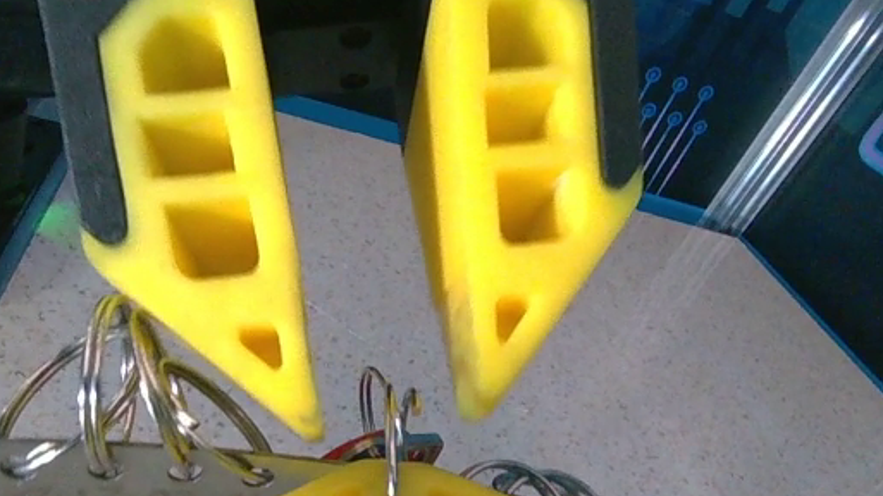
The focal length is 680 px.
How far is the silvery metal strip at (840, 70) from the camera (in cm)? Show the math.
Real size: about 5.6 cm
Opposite edges: (814, 52), (856, 82)
Size in the image = sqrt((856 - 814)^2 + (82 - 52)^2) = 52 px
Distance from the camera = focal length * real size / size in the image = 680 * 5.6 / 52 = 73.2 cm
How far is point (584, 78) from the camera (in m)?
0.091
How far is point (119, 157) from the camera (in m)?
0.084
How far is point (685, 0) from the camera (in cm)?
70.8
